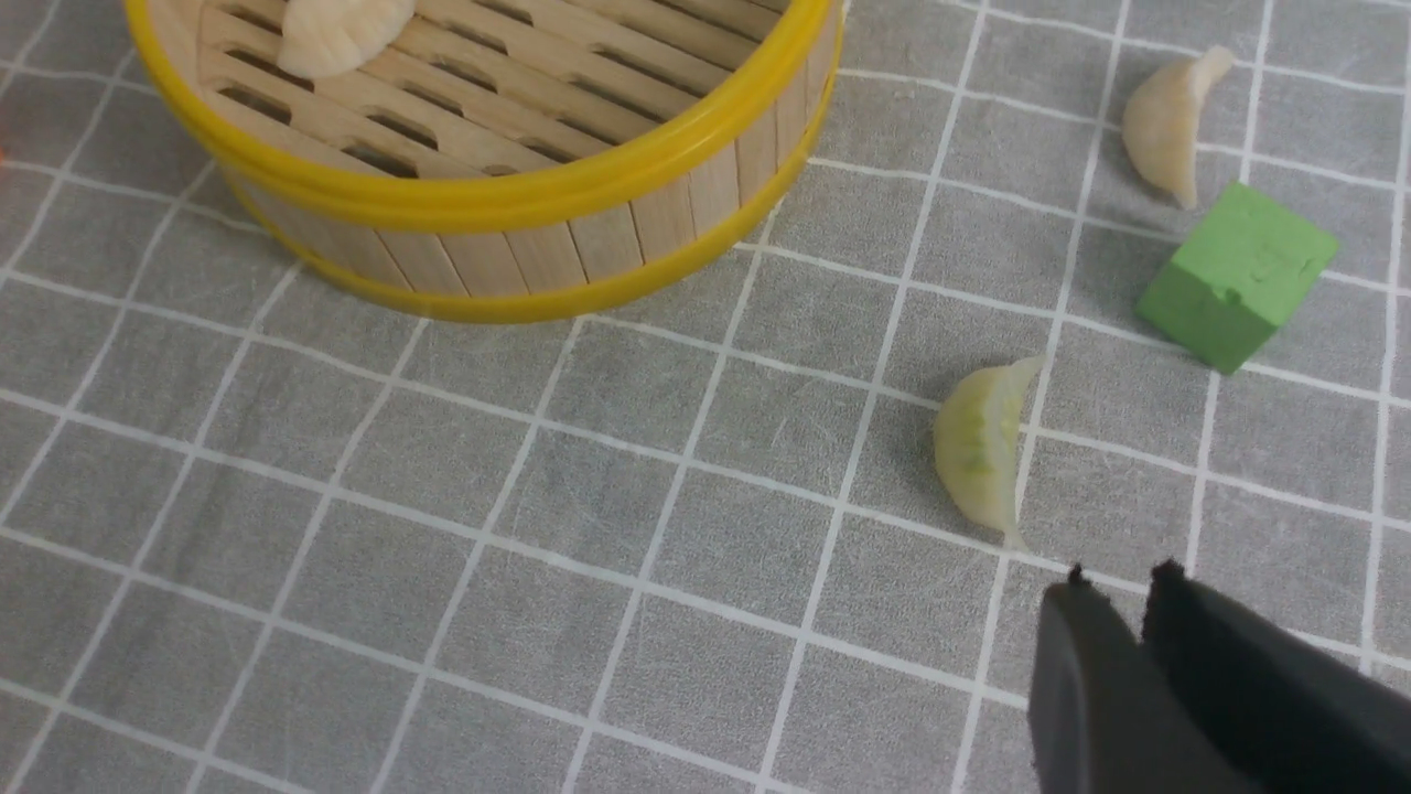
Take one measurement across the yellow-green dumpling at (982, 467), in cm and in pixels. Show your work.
Actual size ≈ 4.6 cm
Endpoints: (977, 524), (991, 367)
Apparent size = √((991 − 977)² + (524 − 367)²) = 158 px
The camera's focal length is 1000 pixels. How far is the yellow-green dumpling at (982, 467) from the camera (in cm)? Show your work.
Distance from the camera = focal length × actual size ÷ apparent size = 1000 × 4.6 ÷ 158 = 29.1 cm
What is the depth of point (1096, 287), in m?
0.322
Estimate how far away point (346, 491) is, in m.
0.307
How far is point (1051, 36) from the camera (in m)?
0.366
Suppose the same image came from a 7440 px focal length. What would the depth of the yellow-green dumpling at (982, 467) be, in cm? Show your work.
Distance from the camera = focal length × actual size ÷ apparent size = 7440 × 4.6 ÷ 158 = 216.6 cm
